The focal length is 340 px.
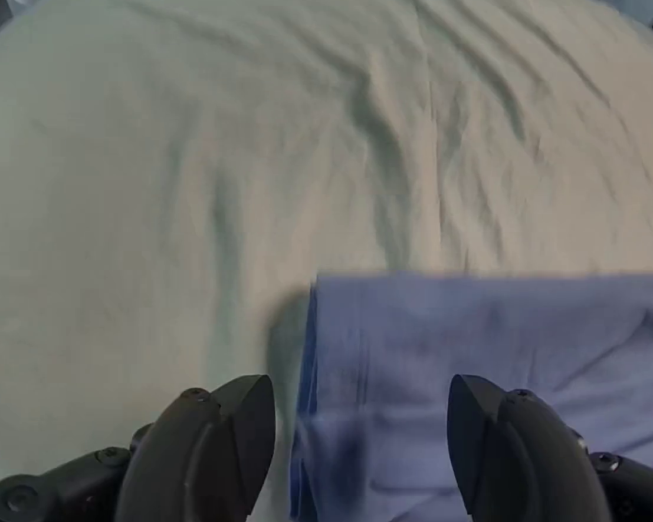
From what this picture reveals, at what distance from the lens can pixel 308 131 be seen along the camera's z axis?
0.218 meters

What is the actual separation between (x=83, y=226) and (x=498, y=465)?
0.243m

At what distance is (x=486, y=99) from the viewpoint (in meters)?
0.245

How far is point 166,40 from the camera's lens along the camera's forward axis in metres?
0.278

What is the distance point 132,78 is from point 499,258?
33.8 cm

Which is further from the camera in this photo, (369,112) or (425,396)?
(369,112)

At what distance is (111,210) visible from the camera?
0.190 metres

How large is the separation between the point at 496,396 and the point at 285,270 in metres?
0.120

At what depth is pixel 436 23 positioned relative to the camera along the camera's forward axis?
30.5cm

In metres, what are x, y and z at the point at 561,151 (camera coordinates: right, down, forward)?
(0.197, -0.091, 0.225)

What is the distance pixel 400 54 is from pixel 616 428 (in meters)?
0.342

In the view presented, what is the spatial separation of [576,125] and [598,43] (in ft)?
1.161

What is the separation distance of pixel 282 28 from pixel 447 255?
27.9cm

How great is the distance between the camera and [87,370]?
5.83 inches

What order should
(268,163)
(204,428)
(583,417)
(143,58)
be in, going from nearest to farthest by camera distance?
(204,428) → (583,417) → (268,163) → (143,58)

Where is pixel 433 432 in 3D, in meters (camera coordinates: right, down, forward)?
(0.045, 0.078, 0.133)

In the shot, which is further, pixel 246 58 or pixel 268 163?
pixel 246 58

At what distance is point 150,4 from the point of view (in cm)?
33.2

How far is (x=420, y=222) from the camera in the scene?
7.17 inches

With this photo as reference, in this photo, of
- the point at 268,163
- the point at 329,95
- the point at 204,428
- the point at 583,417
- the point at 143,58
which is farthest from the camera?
the point at 143,58

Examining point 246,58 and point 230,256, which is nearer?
point 230,256

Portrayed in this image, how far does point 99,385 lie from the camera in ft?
0.476

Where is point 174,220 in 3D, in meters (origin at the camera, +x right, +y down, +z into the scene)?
(-0.091, -0.023, 0.187)
